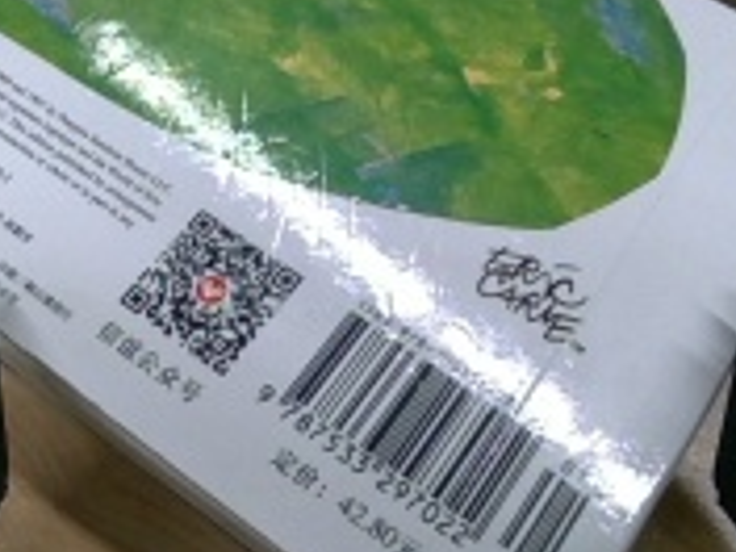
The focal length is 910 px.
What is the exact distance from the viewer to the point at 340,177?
0.096 meters

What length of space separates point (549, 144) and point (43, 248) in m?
0.054

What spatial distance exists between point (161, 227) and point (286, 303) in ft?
0.050

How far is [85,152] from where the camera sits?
0.311 feet

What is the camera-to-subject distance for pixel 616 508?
85 millimetres

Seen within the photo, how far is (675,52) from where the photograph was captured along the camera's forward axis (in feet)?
0.350

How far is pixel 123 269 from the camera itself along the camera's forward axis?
90 millimetres

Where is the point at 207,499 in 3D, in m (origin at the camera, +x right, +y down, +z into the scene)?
(-0.015, 0.021, 0.085)

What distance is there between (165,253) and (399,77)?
32mm

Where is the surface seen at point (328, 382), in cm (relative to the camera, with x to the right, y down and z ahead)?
(-0.4, 1.0, 8.7)

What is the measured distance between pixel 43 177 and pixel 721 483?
7.6 centimetres

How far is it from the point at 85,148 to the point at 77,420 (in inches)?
1.36

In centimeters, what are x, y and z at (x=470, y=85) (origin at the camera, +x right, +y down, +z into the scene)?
(1.1, -2.1, 10.2)

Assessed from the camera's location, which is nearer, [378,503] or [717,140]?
[378,503]

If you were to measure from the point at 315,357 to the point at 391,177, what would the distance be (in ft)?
0.070

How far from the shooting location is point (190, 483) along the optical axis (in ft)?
0.278

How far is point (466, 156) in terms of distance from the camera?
9.8 cm

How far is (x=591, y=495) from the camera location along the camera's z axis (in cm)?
8.5

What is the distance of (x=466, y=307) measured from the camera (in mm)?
91
